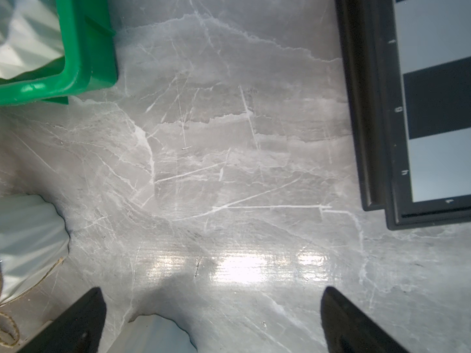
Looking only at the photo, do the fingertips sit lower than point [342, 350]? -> No.
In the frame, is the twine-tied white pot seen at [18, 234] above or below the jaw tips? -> Above.
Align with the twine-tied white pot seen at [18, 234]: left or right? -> Left.
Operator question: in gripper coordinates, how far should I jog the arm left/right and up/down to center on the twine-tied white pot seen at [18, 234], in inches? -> Left: 6.9 inches, down: 1.8 inches.
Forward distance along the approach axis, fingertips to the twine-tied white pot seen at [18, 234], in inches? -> 3.5 inches.
